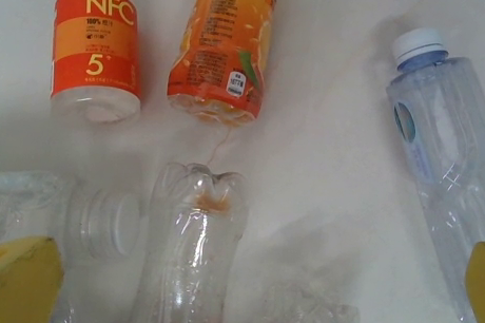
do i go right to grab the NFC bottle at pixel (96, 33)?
no
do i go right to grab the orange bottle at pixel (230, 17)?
no
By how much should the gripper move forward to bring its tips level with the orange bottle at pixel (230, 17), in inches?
7.7in from the fingertips.
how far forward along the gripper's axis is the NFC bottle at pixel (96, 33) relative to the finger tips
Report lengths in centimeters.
About 20.0cm along the axis.
